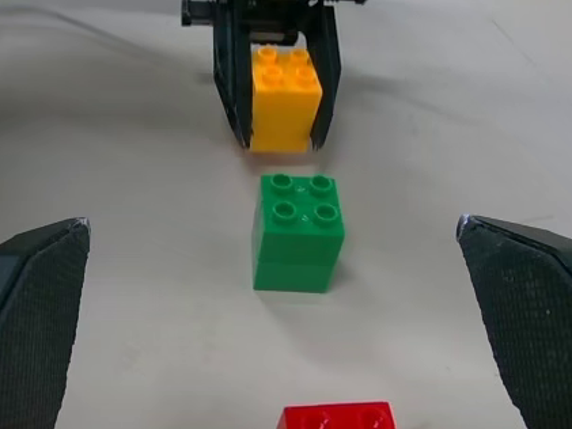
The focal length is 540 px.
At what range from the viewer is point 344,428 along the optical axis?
0.14m

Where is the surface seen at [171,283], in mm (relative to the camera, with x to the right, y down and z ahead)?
(-45, 27, 211)

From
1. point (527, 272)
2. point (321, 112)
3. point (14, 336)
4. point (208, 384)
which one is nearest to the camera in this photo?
point (14, 336)

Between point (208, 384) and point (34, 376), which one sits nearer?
point (34, 376)

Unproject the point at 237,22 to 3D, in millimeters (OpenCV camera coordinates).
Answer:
(-23, -90, 247)

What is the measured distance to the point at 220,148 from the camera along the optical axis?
10.58 inches

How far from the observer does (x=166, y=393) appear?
0.594 feet

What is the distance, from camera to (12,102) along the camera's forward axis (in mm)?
271

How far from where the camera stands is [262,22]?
260mm

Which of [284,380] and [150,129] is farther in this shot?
[150,129]

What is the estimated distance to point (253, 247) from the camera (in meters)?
0.22

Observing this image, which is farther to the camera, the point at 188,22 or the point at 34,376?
the point at 188,22

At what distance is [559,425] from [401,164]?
0.684 feet

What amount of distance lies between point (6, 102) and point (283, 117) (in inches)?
5.94

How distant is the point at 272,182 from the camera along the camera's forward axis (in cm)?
19.4

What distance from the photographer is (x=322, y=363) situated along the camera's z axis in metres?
0.20

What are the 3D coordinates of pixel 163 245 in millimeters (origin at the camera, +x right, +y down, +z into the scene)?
(-51, 13, 223)

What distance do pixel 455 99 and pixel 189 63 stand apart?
0.524 ft

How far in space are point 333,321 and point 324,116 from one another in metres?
0.09

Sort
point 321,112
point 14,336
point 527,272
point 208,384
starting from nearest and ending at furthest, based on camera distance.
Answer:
point 14,336 → point 527,272 → point 208,384 → point 321,112

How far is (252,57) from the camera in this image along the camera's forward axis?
24.4cm

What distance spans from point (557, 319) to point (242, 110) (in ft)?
0.59

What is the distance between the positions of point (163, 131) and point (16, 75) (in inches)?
3.87
